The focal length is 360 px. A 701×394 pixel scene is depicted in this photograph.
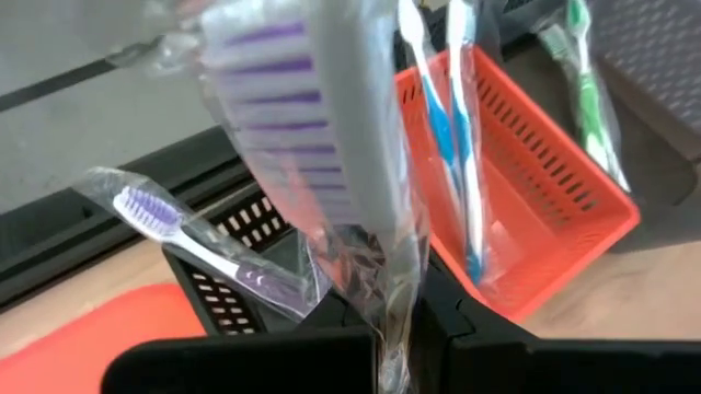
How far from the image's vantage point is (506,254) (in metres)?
0.241

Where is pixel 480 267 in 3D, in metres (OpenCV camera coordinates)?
(0.075, 0.039, 0.208)

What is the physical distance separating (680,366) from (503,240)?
22.1 cm

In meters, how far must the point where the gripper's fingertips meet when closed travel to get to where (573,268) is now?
0.123

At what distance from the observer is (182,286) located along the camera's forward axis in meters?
0.170

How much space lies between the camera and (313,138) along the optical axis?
6.4 centimetres

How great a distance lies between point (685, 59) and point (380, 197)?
320 millimetres

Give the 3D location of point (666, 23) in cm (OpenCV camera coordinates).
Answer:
(22.9, -12.9, 25.7)

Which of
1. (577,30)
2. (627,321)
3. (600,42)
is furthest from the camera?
(600,42)

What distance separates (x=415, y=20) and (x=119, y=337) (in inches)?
10.30

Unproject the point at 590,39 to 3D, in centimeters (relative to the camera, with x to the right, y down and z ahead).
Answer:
(18.2, -12.3, 26.8)

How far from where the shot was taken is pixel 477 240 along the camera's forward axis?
0.209m

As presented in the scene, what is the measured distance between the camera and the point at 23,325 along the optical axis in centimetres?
20.3

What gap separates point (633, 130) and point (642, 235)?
9.4cm

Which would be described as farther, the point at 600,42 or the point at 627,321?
the point at 600,42

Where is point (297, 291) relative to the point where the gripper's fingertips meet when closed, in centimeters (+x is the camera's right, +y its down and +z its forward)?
(-3.8, 2.7, 6.9)

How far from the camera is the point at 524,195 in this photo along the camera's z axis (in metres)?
0.255

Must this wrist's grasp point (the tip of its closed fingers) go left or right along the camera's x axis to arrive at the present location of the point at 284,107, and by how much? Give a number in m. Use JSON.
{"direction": "left", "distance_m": 0.022}

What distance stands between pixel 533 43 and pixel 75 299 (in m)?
0.394

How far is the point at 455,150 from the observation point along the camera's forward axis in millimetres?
216

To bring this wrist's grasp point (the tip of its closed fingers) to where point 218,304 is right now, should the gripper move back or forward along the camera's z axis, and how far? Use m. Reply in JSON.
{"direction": "forward", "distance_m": 0.071}

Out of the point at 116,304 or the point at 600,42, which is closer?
the point at 116,304

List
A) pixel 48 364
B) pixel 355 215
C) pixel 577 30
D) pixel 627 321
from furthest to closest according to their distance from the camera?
pixel 577 30 → pixel 627 321 → pixel 48 364 → pixel 355 215

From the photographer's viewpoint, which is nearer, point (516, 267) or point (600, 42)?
point (516, 267)

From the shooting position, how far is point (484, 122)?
25.5 cm

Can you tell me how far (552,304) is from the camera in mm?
230

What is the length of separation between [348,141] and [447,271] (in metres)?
0.134
